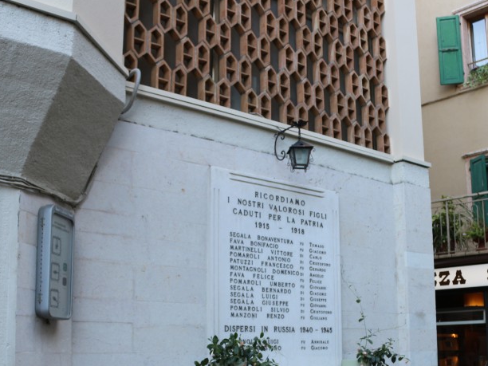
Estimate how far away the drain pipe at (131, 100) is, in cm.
552.3
